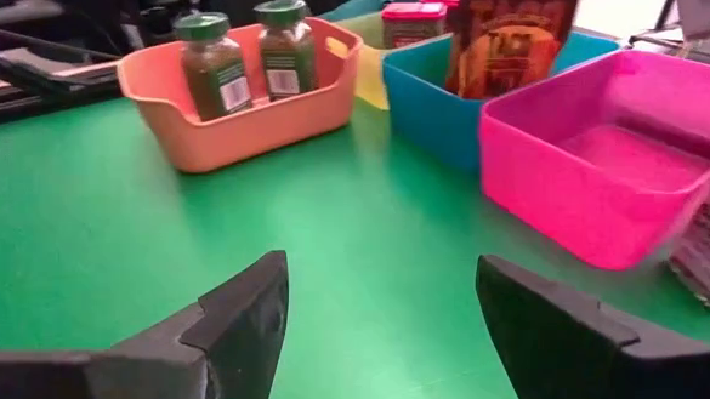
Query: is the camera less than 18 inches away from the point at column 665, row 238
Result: yes
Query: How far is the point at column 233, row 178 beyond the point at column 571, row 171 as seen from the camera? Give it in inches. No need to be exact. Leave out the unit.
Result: 5
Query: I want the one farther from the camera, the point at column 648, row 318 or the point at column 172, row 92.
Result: point at column 172, row 92
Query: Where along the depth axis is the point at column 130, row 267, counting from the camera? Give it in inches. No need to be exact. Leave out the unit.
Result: 10
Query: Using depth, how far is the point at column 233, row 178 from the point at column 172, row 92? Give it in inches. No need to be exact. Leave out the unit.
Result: 6
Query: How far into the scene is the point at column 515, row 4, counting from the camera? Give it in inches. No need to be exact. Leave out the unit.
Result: 12
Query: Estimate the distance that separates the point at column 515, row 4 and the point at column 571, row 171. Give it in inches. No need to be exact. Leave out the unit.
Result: 6
